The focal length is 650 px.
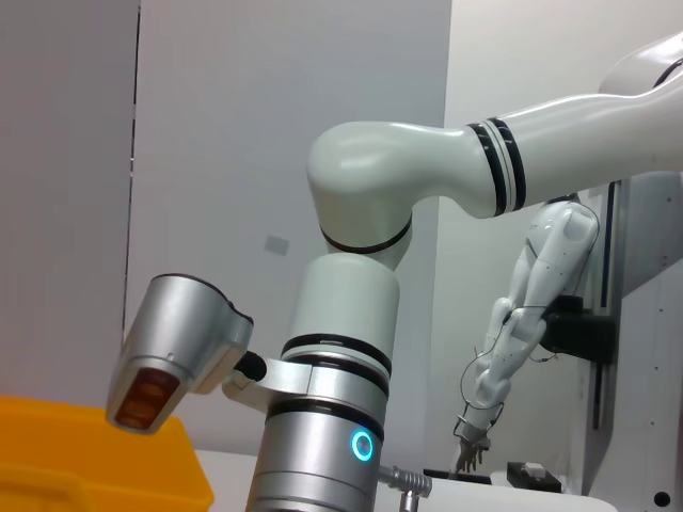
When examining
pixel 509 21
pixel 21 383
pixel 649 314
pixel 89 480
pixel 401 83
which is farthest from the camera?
pixel 509 21

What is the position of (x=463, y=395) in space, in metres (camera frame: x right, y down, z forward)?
(0.419, 0.443, 2.118)

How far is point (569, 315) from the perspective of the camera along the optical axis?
75.38 inches

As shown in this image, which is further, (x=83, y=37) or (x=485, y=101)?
(x=485, y=101)

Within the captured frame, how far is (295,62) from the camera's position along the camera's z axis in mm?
825

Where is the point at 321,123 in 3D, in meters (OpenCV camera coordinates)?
(-0.016, -0.173, 0.825)

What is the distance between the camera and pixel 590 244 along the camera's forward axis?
1.827m

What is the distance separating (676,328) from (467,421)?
657 millimetres

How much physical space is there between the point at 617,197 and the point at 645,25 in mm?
932

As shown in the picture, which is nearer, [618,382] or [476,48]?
[618,382]

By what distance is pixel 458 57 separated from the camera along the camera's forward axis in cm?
249.5

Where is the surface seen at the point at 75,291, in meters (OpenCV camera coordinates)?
(-0.296, 0.038, 0.748)

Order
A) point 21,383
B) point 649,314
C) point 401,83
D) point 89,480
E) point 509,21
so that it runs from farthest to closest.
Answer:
point 509,21
point 649,314
point 401,83
point 21,383
point 89,480

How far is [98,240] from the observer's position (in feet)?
2.590

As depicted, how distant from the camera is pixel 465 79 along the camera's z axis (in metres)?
2.501

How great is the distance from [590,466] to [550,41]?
1520 mm

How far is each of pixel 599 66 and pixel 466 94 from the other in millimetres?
489

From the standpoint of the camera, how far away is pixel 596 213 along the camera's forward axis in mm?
2012

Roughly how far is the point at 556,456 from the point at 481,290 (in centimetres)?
68.8

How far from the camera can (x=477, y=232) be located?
2.555 m

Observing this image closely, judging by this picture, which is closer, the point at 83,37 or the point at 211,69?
the point at 83,37

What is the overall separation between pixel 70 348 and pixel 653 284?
5.366ft

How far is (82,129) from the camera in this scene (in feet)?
2.439
